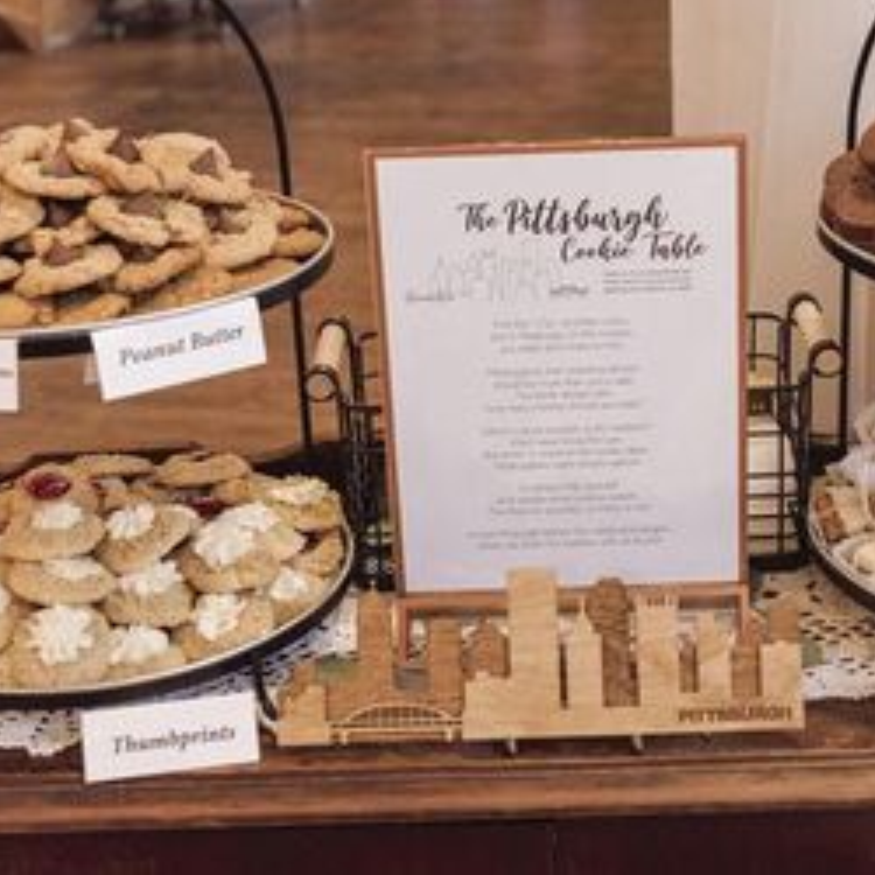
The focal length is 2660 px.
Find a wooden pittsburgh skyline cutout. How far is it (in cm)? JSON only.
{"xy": [554, 673], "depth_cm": 154.6}
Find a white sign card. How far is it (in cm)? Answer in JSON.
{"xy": [565, 362], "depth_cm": 161.0}
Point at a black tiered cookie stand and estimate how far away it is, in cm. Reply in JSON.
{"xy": [61, 341], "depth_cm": 149.7}
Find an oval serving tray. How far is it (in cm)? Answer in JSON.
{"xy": [82, 330], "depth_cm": 149.5}
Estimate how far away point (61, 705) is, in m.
1.56
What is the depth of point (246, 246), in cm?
161.8
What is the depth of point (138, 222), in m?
1.58
